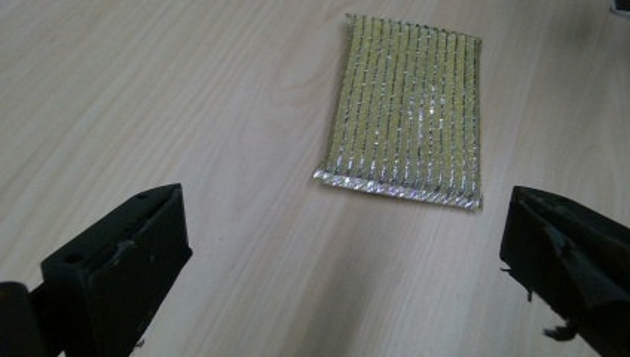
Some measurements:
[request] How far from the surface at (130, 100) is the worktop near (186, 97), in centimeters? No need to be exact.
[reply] I get 4 cm.
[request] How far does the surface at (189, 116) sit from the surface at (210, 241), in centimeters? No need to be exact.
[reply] Approximately 8 cm.
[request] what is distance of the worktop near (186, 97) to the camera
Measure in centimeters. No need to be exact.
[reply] That's 21 cm.
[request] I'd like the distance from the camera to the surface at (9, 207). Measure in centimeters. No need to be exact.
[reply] 19 cm or so.
